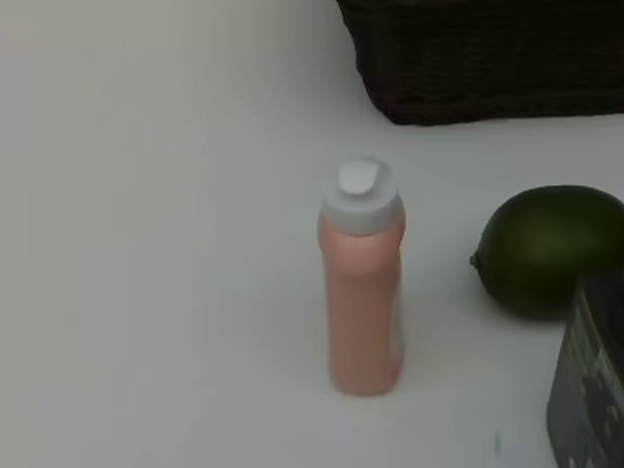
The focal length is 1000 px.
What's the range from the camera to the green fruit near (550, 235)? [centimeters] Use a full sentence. From the viewpoint of this photo, the green fruit near (550, 235) is 43.2 cm away.
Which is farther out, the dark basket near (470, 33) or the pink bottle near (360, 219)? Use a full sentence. Of the dark basket near (470, 33) and the pink bottle near (360, 219), the one with the larger depth is the dark basket.
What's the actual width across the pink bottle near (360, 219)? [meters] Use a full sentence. A gripper closing on the pink bottle near (360, 219) needs an opening of about 0.028 m.
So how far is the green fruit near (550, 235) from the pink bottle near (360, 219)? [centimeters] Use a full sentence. A string stretched from the green fruit near (550, 235) to the pink bottle near (360, 219) would measure 11.2 cm.
